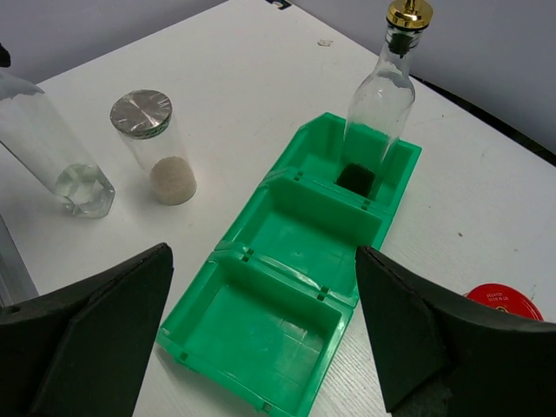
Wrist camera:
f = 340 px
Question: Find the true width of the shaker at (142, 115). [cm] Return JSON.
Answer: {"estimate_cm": 5.9}

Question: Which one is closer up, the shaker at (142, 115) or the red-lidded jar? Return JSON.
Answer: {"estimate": "red-lidded jar"}

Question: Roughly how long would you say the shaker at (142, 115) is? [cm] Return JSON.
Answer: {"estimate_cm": 16.1}

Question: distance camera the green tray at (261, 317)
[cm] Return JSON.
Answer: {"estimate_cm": 41.2}

